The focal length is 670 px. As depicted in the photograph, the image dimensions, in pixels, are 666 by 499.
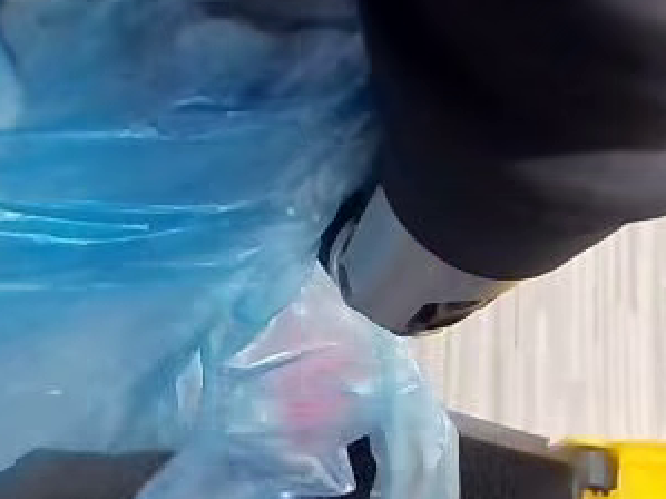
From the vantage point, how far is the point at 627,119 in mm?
83

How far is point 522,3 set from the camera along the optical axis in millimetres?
72

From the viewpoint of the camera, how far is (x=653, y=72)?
75 mm

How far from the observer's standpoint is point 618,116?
3.28 inches

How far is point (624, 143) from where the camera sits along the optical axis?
0.09 metres

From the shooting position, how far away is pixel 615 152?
96 mm

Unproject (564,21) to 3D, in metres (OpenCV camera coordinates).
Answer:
(0.026, -0.025, 0.072)

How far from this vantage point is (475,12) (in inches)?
3.06

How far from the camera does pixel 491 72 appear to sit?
0.274ft

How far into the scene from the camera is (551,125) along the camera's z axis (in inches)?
3.53
